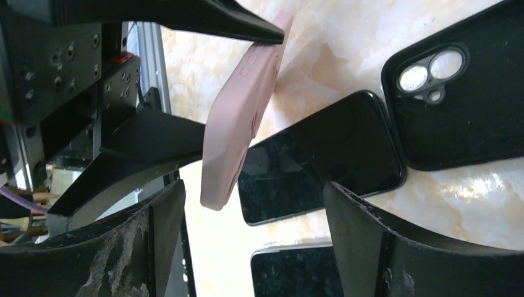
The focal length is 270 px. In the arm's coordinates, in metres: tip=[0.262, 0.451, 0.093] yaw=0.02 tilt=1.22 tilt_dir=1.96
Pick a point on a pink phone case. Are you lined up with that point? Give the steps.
Pink phone case: pixel (241, 102)
Spot straight below the gripper: (255, 187)
Gap right in the image ≈ 0.028 m, ignoring height (the point only appears left of the landing spot because of the viewpoint)
Gap up in the image ≈ 0.031 m
Image right, in the arm's axes = (cos(yaw), sin(yaw)) = (cos(0.02), sin(0.02)) = (1.000, 0.020)
Image up, in the arm's axes = (-sin(yaw), cos(yaw)) = (-0.020, 1.000)
Move = gap right * image right + gap up * image up = 0.028 * (1.000, 0.020) + 0.031 * (-0.020, 1.000) = (0.027, 0.032) m
Goal = tip + move = (0.262, 0.451) + (0.027, 0.032) = (0.289, 0.483) m
Distance to move = sqrt(0.027^2 + 0.032^2) = 0.042 m
Lined up (within 0.02 m)? 0.042 >= 0.02, so no
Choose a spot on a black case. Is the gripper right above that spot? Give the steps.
Black case: pixel (463, 131)
Spot straight below the gripper: (255, 187)
Gap right in the image ≈ 0.091 m
Gap up in the image ≈ 0.029 m
Image right, in the arm's axes = (cos(yaw), sin(yaw)) = (cos(0.02), sin(0.02)) = (1.000, 0.020)
Image up, in the arm's axes = (-sin(yaw), cos(yaw)) = (-0.020, 1.000)
Move = gap right * image right + gap up * image up = 0.091 * (1.000, 0.020) + 0.029 * (-0.020, 1.000) = (0.090, 0.031) m
Goal = tip + move = (0.262, 0.451) + (0.090, 0.031) = (0.352, 0.482) m
Distance to move = sqrt(0.090^2 + 0.031^2) = 0.095 m
Lined up (within 0.02 m)? 0.095 >= 0.02, so no
